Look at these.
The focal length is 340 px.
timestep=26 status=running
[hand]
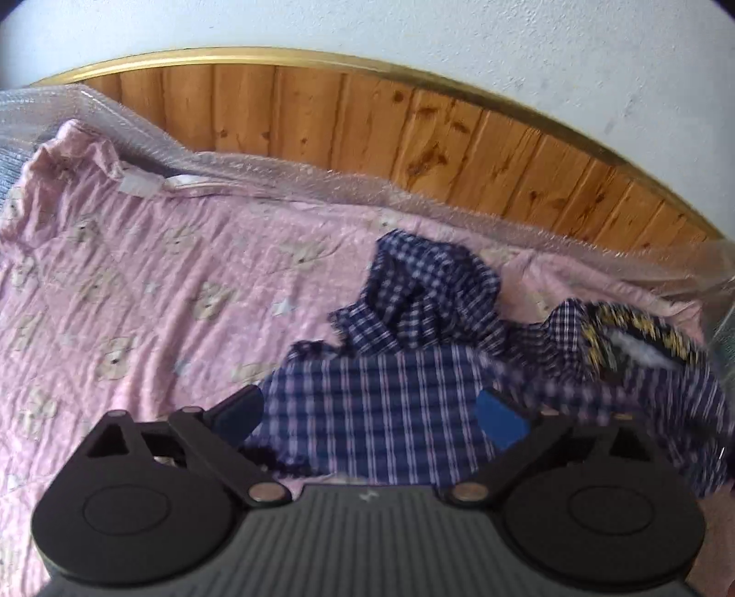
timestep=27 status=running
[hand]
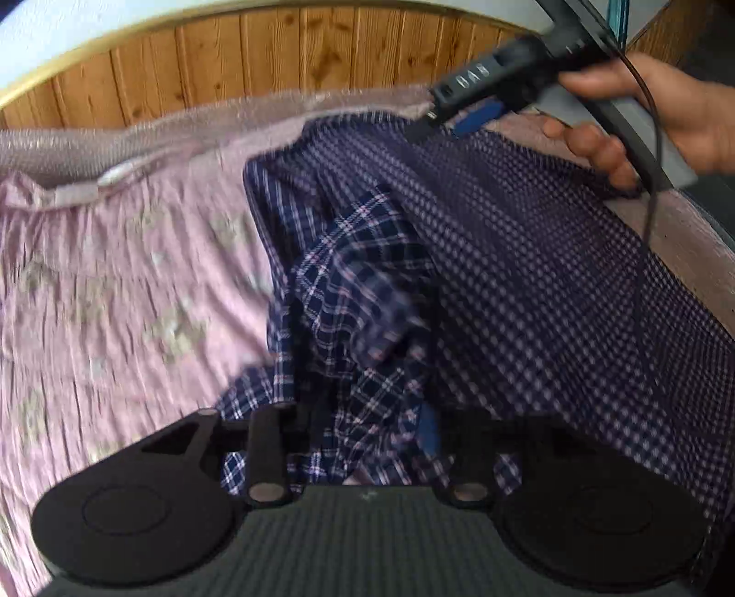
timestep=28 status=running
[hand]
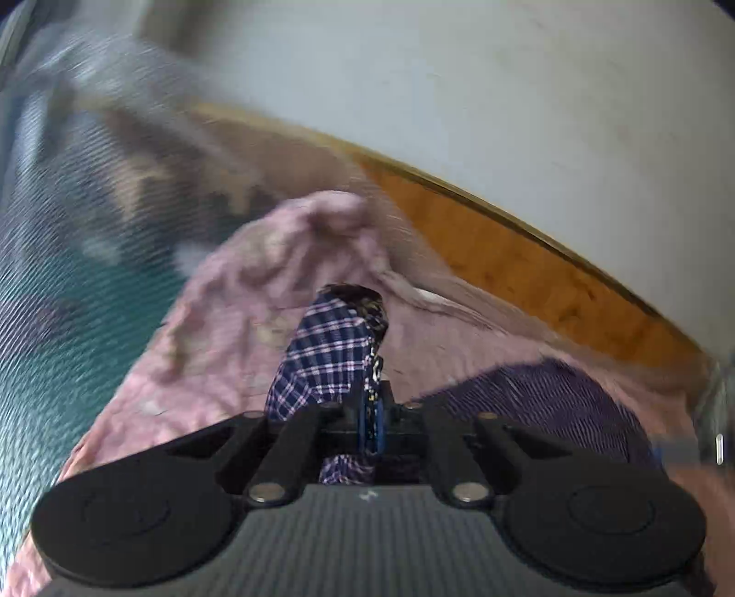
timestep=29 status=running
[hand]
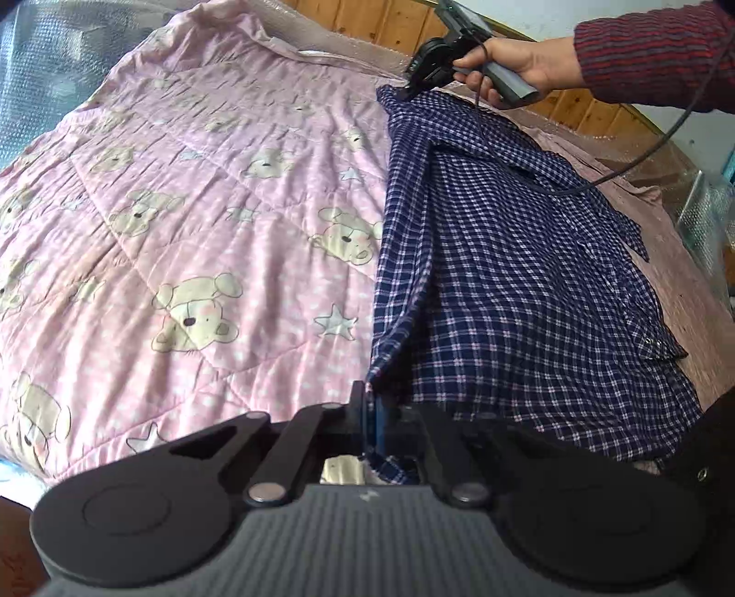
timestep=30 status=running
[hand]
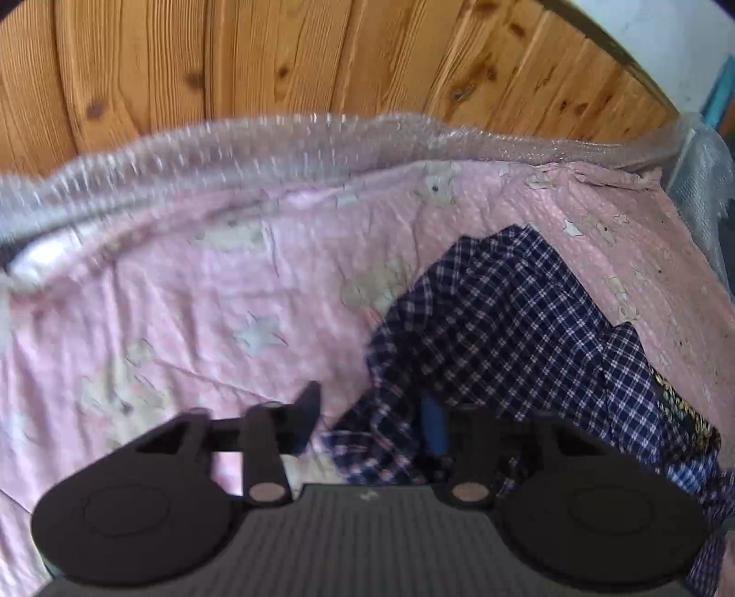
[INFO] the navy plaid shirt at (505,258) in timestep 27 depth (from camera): 305 millimeters
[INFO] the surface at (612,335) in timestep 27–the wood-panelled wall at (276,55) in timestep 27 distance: 542 millimeters
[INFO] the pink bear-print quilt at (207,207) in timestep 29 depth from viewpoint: 244 millimeters
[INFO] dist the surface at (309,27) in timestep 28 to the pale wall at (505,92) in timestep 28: 385 millimeters
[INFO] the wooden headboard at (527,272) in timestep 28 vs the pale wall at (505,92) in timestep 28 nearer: the pale wall
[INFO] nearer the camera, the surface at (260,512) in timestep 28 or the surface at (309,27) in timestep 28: the surface at (260,512) in timestep 28
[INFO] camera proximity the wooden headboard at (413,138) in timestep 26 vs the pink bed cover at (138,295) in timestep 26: the pink bed cover
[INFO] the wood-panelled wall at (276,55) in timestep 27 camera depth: 373 millimeters
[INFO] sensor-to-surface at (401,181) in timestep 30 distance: 270 millimeters
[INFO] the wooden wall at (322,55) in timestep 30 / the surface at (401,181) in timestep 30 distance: 124 millimeters
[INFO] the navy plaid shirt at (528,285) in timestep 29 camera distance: 245 millimeters
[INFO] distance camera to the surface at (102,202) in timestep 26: 367 millimeters
